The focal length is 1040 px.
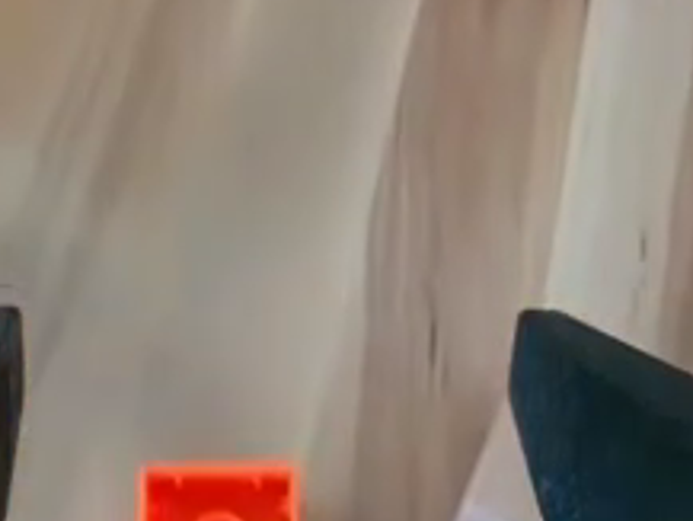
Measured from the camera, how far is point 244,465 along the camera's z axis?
0.771 feet

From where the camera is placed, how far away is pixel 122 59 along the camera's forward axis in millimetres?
278

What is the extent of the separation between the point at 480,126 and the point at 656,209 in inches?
1.83

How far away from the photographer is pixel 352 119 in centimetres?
27.2

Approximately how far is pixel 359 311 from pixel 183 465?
5.5 cm

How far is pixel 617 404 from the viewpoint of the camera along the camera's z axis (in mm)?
92

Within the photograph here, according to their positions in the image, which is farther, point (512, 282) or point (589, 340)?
point (512, 282)

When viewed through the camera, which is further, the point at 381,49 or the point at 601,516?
the point at 381,49

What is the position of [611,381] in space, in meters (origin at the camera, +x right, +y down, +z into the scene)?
(0.022, 0.010, 0.093)

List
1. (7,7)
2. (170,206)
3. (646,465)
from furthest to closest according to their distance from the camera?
(7,7), (170,206), (646,465)

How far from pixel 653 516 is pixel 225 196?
0.187m

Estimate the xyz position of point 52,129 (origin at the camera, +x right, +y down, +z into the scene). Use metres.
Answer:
(-0.079, -0.035, 0.269)

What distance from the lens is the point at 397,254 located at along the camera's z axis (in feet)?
0.842

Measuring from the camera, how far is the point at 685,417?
0.282 feet

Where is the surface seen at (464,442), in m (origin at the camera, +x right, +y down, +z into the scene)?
(0.025, 0.040, 0.239)

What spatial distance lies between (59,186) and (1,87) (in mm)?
37

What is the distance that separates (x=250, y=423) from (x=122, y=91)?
9.8 cm

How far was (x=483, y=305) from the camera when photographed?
252 millimetres

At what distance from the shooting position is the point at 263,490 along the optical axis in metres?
0.221

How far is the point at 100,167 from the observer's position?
10.41 inches

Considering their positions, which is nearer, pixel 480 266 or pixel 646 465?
pixel 646 465

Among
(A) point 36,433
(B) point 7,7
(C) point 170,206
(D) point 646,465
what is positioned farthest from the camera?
(B) point 7,7

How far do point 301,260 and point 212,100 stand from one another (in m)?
0.052
